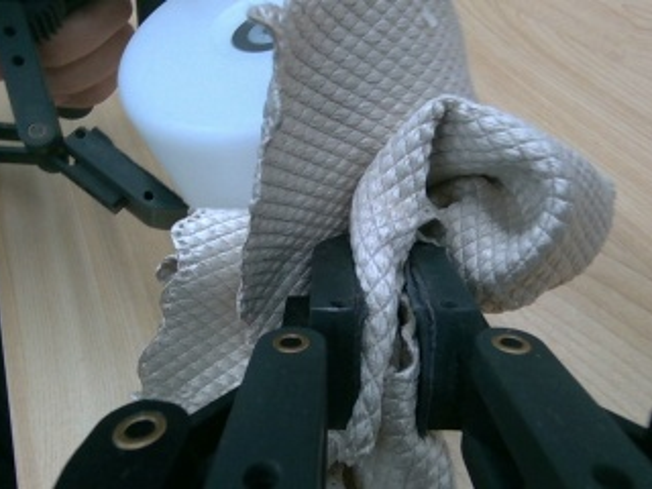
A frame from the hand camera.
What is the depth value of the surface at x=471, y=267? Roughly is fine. Approximately 4 inches.
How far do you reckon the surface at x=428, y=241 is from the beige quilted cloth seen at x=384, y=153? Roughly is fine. ~1 inch
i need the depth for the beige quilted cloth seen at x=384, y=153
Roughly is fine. Roughly 4 inches from the viewpoint.
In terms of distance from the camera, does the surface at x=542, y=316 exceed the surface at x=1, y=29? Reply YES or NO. YES
